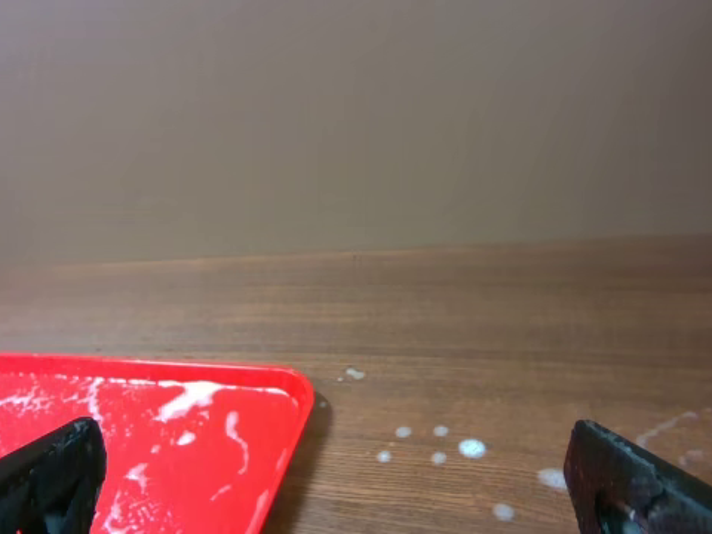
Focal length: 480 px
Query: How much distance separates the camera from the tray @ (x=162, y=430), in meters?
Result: 0.371 m
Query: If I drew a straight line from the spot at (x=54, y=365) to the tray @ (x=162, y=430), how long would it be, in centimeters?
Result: 17.8 cm
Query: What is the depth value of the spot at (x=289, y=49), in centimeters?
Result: 55.0 cm
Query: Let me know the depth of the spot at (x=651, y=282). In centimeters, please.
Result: 47.8 cm
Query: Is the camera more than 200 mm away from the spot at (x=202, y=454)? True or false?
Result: true
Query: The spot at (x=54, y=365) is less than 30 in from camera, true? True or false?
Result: true
